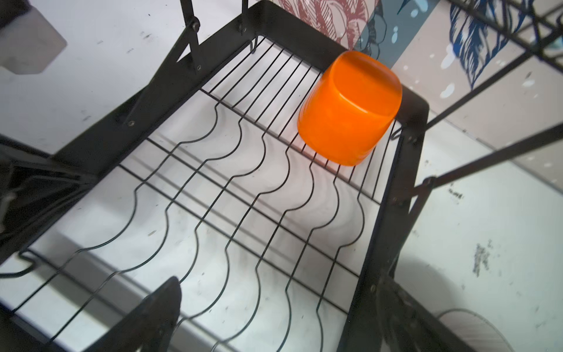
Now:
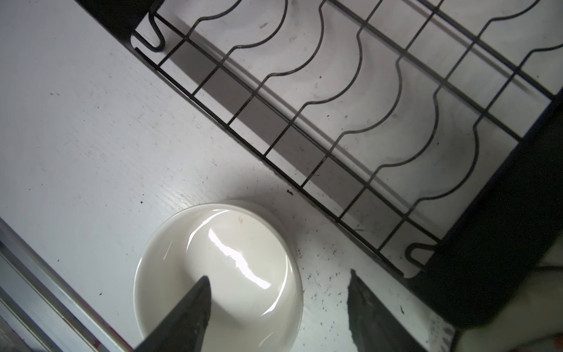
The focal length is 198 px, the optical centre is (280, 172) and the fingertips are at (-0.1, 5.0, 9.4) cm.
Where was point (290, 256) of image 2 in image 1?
out of view
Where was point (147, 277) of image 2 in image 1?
out of view
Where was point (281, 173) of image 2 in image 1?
out of view
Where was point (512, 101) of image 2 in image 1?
[336, 283]
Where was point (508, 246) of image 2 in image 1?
out of view
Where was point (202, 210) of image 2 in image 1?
out of view
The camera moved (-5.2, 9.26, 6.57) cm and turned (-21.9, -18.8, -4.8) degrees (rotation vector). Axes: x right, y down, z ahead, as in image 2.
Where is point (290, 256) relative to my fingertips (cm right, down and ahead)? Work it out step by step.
Same point in image 1: out of view, so can't triangulate
Estimated depth ≈ 12.6 cm
Right of the camera ≈ 0.6 cm
Down from the camera ≈ 5.0 cm
From the fingertips = (right, down, depth) - fingertips = (0.6, 5.0, 12.6) - (-0.1, 5.0, 9.4) = (0.7, 0.0, 3.2) cm
Between the fingers? no
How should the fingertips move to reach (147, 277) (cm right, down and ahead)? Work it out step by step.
Same point in image 1: out of view, so can't triangulate
Estimated depth ≈ 13.2 cm
Right of the camera ≈ -8.9 cm
Down from the camera ≈ 6.5 cm
From the fingertips = (right, down, depth) - fingertips = (-8.9, 6.5, 13.2) - (-0.1, 5.0, 9.4) = (-8.8, 1.5, 3.8) cm
Between the fingers? no
